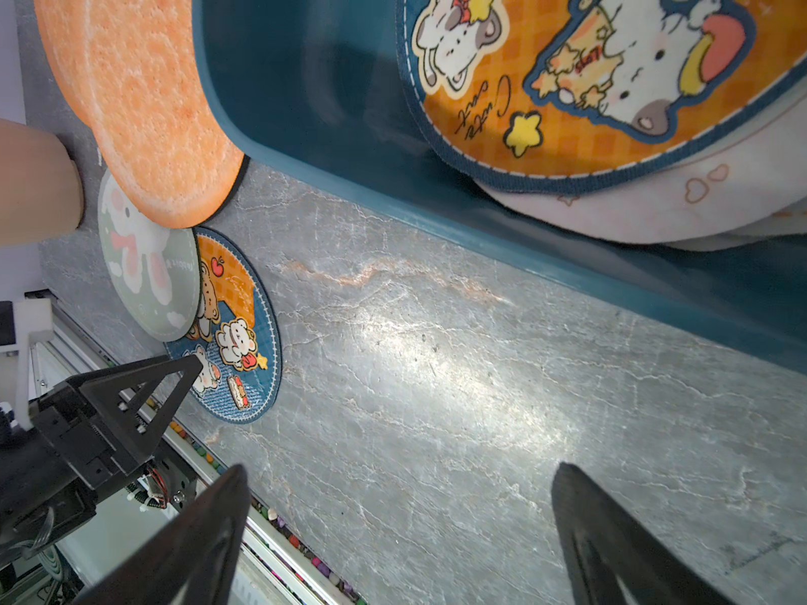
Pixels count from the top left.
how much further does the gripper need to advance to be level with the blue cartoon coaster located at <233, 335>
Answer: 193 millimetres
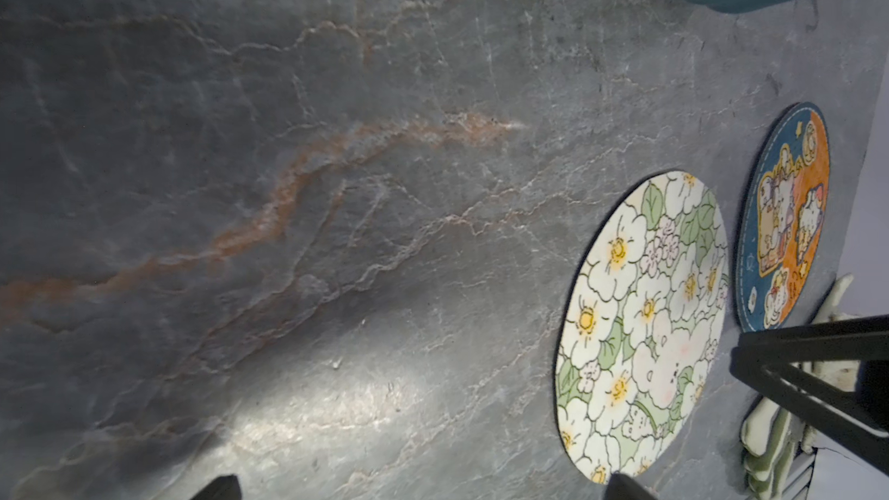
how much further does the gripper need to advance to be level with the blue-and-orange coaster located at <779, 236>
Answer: 216 millimetres
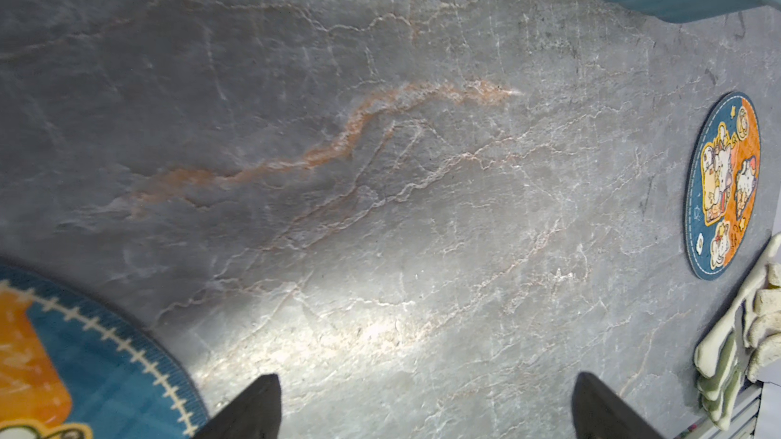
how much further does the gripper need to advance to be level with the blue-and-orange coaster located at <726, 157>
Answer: 241 millimetres
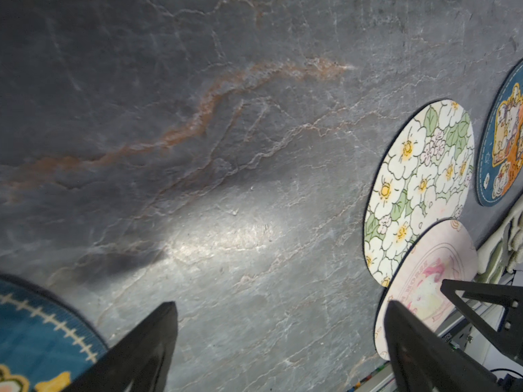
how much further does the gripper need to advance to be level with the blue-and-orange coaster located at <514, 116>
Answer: 228 millimetres
